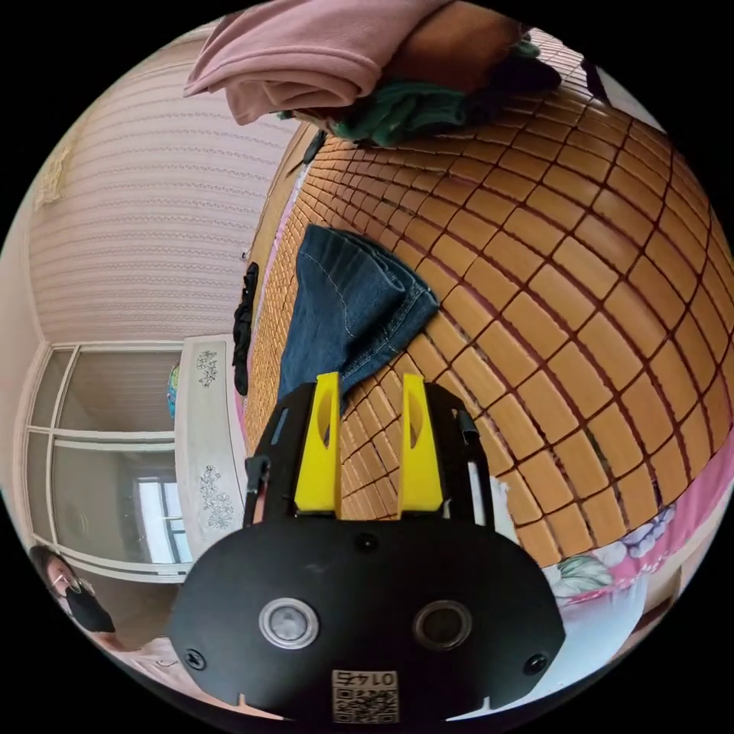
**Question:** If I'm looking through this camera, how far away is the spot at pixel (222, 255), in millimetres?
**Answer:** That's 1475 mm.

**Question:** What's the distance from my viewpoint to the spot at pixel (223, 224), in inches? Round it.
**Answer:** 50 in or so.

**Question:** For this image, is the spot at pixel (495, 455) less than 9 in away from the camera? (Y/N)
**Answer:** Y

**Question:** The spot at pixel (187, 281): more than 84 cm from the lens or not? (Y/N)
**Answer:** Y

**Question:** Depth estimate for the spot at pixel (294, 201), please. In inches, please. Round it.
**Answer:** Its depth is about 22 in.

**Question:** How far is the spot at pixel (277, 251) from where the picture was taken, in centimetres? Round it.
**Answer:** 68 cm or so.

